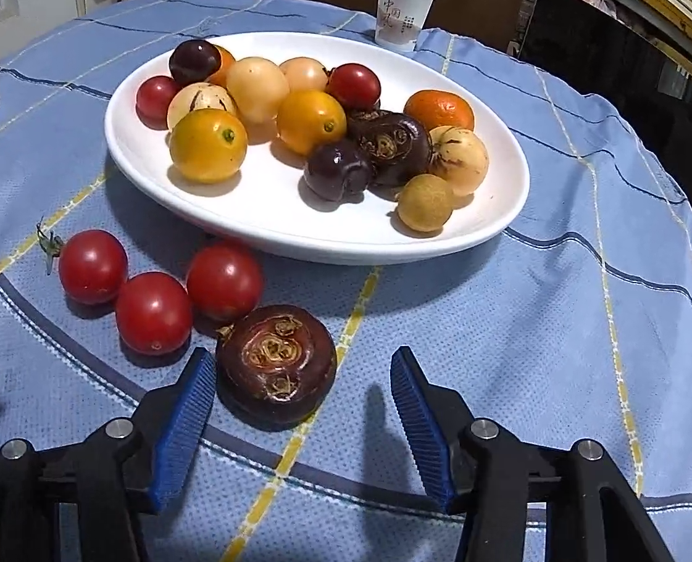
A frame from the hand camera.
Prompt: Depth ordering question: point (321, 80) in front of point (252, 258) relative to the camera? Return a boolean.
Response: false

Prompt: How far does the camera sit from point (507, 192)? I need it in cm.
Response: 19.5 centimeters

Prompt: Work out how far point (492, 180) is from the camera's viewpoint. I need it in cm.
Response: 21.3 centimeters

